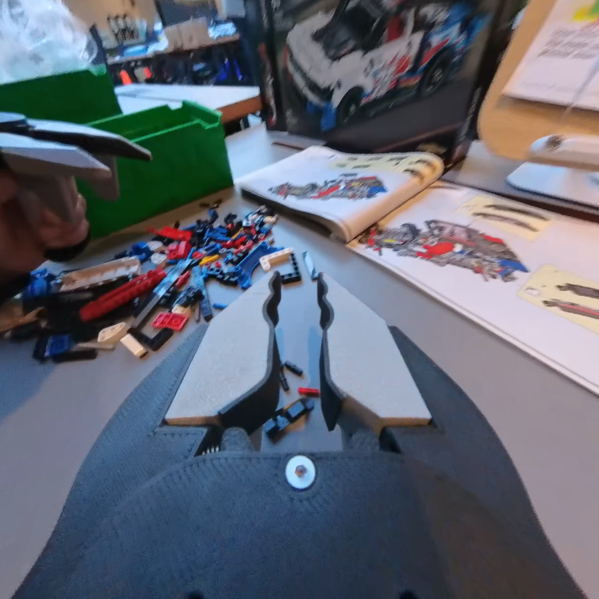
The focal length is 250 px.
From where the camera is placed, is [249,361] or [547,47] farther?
[547,47]

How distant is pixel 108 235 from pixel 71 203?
203 millimetres

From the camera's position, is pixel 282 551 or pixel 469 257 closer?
pixel 282 551

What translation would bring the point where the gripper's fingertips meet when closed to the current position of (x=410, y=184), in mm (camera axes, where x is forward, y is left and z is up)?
(162, -140, 130)

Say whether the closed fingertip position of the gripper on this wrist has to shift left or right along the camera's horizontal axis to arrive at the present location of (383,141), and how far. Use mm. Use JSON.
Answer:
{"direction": "right", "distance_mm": 146}

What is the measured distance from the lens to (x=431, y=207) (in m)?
0.311

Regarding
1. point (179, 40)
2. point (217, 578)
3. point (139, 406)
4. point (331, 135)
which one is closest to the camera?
point (217, 578)

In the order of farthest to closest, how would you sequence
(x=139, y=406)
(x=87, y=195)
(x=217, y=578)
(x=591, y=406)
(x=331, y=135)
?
(x=331, y=135), (x=87, y=195), (x=591, y=406), (x=139, y=406), (x=217, y=578)

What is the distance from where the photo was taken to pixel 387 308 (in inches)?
8.97

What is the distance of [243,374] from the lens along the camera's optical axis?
0.075 m

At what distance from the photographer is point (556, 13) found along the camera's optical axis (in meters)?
0.226

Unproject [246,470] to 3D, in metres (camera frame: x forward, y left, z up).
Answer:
(0.050, 0.010, -0.034)

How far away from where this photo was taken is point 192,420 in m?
0.063

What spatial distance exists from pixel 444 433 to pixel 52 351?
31.8cm

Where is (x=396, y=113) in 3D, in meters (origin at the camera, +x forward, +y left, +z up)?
(0.393, -0.153, 0.291)

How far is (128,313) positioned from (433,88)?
0.476 m

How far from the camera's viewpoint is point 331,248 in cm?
29.4

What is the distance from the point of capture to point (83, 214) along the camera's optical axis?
0.849 ft

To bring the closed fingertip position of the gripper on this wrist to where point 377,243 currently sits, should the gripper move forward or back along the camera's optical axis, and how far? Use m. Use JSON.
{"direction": "forward", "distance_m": 0.131}

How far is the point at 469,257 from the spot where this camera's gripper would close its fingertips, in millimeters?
199

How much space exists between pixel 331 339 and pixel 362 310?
0.023 m

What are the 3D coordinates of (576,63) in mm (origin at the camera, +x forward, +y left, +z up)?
(224, -247, 210)

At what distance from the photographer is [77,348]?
24.1 cm

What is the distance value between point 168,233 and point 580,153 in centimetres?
45.0

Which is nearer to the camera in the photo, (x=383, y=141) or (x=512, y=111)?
(x=512, y=111)

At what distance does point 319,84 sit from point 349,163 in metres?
0.191

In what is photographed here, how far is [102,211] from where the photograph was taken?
1.169ft
